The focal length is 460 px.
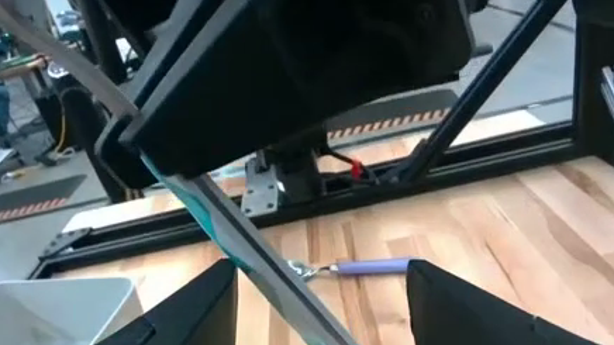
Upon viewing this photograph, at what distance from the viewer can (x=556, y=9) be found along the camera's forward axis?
20.46 inches

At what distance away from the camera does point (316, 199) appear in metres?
0.591

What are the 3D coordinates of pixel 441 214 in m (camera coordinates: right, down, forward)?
(0.156, 0.050, 0.537)

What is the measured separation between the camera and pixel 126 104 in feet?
0.283

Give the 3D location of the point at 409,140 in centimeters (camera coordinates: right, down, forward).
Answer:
(15.3, -4.8, 70.0)

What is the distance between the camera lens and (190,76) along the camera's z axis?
8.3 centimetres

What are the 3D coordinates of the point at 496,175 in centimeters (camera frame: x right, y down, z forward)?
(23.7, 0.4, 58.4)

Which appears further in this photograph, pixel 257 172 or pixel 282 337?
pixel 257 172

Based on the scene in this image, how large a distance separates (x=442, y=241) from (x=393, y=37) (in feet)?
1.362

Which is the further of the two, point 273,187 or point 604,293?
point 273,187

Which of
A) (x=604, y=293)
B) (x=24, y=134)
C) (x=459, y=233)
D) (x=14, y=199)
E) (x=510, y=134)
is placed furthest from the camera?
(x=24, y=134)

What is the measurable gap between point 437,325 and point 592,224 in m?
0.456

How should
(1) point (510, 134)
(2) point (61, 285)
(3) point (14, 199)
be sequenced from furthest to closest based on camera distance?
(3) point (14, 199)
(1) point (510, 134)
(2) point (61, 285)

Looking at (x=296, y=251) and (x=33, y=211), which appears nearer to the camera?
(x=296, y=251)

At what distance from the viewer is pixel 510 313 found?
7.7cm

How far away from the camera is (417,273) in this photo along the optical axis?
10.0 cm

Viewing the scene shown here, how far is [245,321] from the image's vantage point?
43.9 cm

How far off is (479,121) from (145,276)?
535mm

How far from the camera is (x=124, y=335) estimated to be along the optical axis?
0.064m

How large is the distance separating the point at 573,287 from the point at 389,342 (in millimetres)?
165

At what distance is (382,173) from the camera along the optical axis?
0.623 meters

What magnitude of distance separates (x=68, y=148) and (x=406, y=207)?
14.114 feet

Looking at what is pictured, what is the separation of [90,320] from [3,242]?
294.1 centimetres
